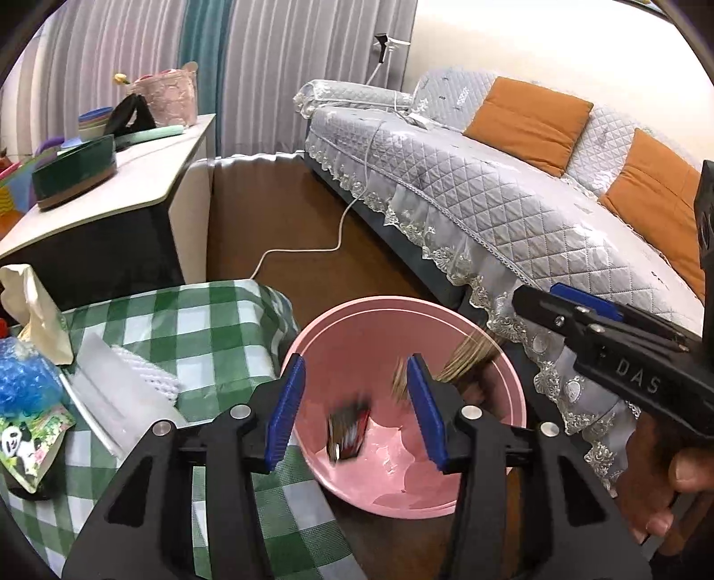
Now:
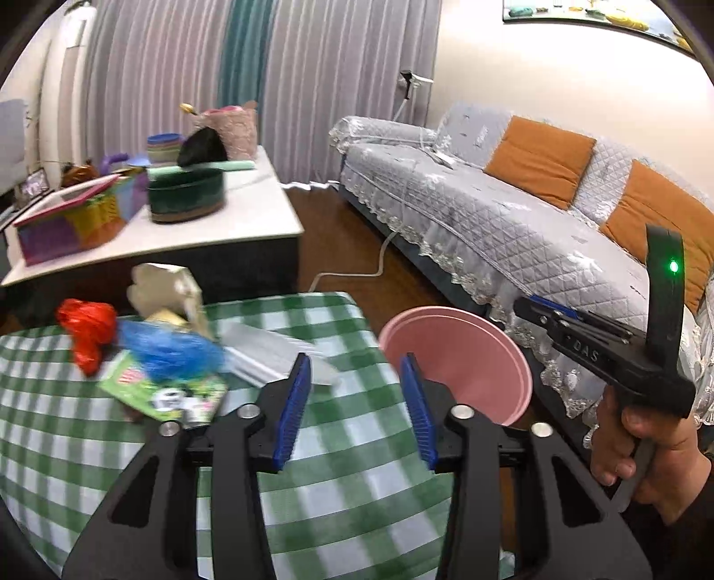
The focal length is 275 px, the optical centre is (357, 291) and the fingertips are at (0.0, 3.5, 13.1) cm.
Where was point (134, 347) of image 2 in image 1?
out of view
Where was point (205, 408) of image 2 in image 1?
[36, 458]
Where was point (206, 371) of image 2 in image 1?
[43, 407]
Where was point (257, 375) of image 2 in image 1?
[94, 416]
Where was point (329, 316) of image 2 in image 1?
[208, 321]
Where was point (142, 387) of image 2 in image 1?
out of view
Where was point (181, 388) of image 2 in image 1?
[21, 428]
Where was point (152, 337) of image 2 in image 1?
out of view
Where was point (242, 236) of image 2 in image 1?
[97, 213]
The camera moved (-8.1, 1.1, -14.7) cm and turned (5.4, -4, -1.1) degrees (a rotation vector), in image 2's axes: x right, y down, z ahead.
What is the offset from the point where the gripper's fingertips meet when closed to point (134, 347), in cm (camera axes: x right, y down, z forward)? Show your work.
Match in image 1: out of view, so can't triangulate
Estimated depth ≈ 19.2 cm
Right of the camera ≈ -21.0 cm
Down from the camera ≈ 5.3 cm
From the fingertips = (right, down, depth) - fingertips = (-21.0, 5.3, 19.2) - (0.0, 3.5, 13.1) = (-21.0, 1.8, 6.1) cm
Between the fingers? no
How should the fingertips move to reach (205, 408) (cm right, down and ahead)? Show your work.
Match in image 1: (36, 458)
Lens distortion: too large to triangulate
Estimated depth ≈ 20.1 cm
Right of the camera ≈ -13.5 cm
Down from the camera ≈ 10.4 cm
From the fingertips = (right, down, depth) - fingertips = (-13.5, 10.4, 20.1) - (0.0, 3.5, 13.1) = (-13.5, 6.9, 7.0) cm
Between the fingers? no
